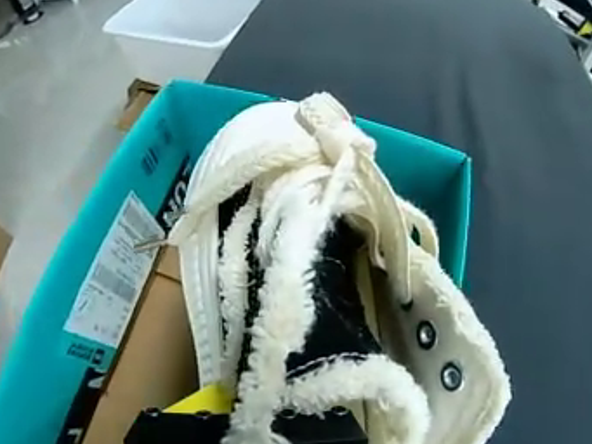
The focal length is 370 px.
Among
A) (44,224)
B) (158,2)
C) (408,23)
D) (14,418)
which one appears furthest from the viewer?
(44,224)

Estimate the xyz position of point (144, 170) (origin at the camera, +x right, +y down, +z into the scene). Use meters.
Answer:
(-0.111, -0.040, 0.256)

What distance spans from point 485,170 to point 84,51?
7.349 ft

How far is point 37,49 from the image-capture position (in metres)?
1.838

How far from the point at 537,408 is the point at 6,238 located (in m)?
1.638

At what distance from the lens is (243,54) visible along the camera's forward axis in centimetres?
49.7

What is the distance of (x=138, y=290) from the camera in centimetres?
28.0

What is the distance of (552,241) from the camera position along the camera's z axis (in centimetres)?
36.6

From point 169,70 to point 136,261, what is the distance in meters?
0.802

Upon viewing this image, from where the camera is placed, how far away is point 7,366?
15.1 cm

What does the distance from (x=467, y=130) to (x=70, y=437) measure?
21.54 inches

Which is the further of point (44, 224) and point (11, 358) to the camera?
point (44, 224)

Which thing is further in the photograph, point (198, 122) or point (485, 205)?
point (485, 205)

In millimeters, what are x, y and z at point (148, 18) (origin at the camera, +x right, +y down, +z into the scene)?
(-426, -636, 934)

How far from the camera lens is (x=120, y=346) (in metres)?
0.293

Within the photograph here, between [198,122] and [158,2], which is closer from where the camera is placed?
[198,122]

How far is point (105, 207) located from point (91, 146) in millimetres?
1446

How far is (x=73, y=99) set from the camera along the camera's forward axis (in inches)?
61.34

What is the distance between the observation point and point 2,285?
42.64 inches

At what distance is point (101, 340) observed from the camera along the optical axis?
9.49 inches

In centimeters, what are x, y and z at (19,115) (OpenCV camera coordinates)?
(-147.3, -62.1, 152.7)

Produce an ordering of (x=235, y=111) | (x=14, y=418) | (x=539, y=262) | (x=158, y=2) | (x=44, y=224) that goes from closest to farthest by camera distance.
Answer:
(x=14, y=418) < (x=235, y=111) < (x=539, y=262) < (x=158, y=2) < (x=44, y=224)

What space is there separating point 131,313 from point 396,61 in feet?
1.587
